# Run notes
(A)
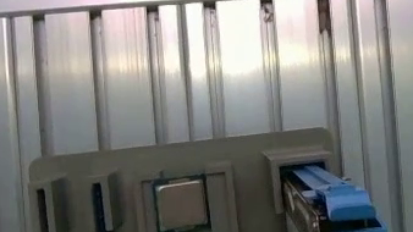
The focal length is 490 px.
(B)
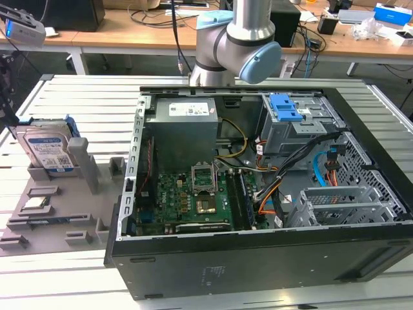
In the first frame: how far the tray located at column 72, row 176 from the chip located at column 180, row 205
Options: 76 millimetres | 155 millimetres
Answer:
76 millimetres
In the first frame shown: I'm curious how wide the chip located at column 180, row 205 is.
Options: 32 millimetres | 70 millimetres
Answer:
32 millimetres
